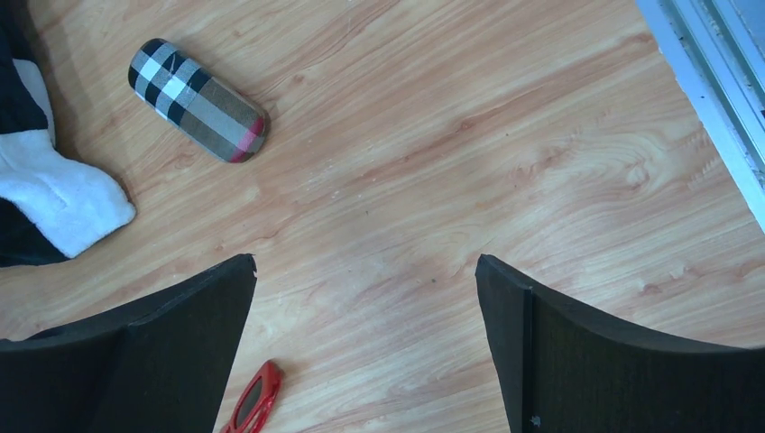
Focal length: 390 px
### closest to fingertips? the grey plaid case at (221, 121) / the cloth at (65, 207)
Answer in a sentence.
It's the grey plaid case.

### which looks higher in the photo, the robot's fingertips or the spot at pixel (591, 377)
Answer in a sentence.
In the photo, the robot's fingertips appear higher than the spot at pixel (591, 377).

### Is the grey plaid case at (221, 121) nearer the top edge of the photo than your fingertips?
Yes.

